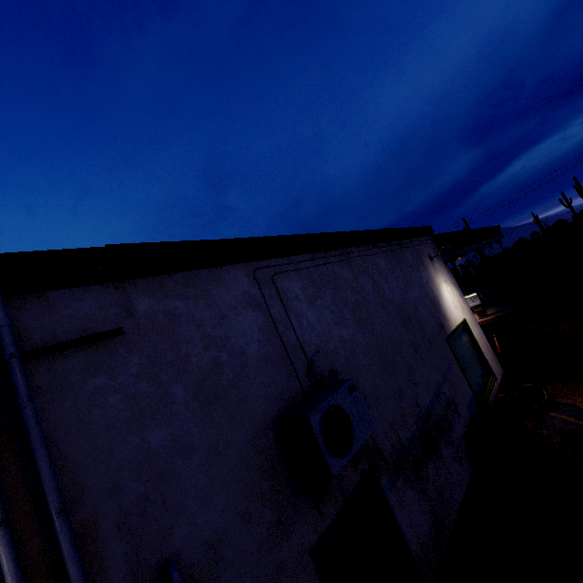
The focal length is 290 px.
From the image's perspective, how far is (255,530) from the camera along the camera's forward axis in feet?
7.24

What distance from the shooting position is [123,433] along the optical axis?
6.28ft

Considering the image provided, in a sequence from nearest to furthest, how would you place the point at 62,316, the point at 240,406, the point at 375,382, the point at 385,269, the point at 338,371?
the point at 62,316 → the point at 240,406 → the point at 338,371 → the point at 375,382 → the point at 385,269

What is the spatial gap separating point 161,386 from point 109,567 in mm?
996

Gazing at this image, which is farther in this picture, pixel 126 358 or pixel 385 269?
pixel 385 269

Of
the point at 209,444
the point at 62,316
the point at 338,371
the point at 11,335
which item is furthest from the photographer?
the point at 338,371

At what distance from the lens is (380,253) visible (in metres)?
5.51

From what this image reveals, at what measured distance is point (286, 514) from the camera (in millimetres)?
2410

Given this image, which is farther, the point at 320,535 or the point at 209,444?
the point at 320,535

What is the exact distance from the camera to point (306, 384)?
122 inches

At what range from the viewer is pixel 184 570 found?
6.05 feet

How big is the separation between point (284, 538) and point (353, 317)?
2.59m

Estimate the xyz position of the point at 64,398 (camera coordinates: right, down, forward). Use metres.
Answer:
(-1.39, 0.66, 1.79)

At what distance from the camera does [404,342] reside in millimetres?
4805

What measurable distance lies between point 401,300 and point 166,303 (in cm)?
421

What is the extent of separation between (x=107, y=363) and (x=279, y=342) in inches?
61.2

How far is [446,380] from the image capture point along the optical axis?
5.27 metres

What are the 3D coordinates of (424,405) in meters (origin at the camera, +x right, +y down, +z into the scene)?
(2.02, 1.74, 4.44)

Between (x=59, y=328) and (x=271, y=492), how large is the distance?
2.01 meters

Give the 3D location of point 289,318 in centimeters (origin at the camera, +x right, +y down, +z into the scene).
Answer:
(-3, 30, 327)

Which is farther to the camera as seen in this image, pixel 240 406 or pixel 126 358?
pixel 240 406

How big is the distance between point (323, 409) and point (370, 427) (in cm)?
64

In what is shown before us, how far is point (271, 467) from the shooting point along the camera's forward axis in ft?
8.14
